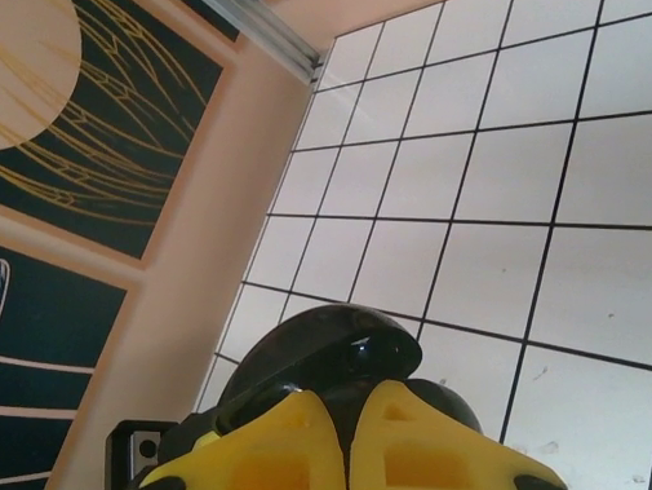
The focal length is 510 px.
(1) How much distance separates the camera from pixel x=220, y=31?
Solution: About 74.8 centimeters
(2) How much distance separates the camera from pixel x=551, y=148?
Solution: About 44.7 centimeters
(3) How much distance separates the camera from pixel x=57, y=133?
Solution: About 61.3 centimeters
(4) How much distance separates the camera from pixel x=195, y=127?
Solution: About 73.0 centimeters
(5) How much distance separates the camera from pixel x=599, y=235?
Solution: About 38.9 centimeters
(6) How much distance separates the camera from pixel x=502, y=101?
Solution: About 50.5 centimeters
